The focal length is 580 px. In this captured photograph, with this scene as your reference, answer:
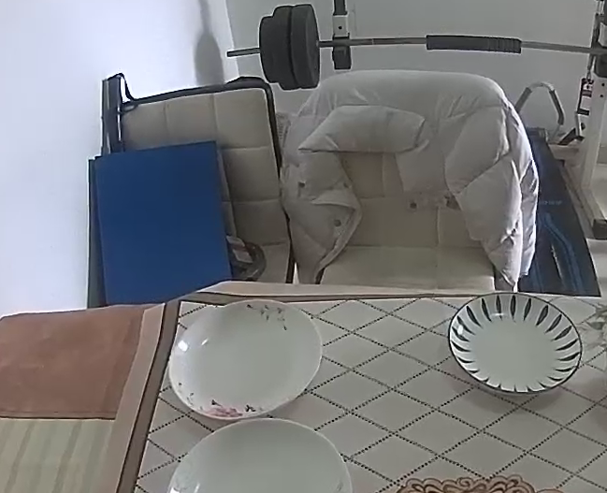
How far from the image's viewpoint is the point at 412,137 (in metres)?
1.235

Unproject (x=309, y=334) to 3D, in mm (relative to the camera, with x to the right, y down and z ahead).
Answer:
(8, 121, 785)

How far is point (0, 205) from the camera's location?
0.948 m

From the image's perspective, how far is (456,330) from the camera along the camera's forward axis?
751 mm

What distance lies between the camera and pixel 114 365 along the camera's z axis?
79.4cm

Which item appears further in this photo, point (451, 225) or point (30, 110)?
point (451, 225)

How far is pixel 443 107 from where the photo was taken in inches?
47.40

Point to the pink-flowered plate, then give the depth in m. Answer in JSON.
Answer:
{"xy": [244, 358], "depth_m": 0.773}

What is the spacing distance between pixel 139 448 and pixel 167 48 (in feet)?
4.574

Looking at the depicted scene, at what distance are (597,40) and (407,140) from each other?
121.4cm

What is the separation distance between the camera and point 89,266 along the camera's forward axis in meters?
1.263

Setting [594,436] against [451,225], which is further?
[451,225]

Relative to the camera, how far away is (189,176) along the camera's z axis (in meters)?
1.306

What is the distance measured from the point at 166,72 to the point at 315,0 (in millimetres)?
861

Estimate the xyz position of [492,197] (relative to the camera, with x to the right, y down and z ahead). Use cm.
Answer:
(41.5, -11.9, 123.0)

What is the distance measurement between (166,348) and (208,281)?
0.462 meters

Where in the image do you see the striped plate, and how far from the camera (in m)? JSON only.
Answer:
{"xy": [515, 340], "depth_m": 0.738}

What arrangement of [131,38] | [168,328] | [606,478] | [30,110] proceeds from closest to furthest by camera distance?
[606,478] < [168,328] < [30,110] < [131,38]

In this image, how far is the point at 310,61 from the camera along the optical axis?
1967mm
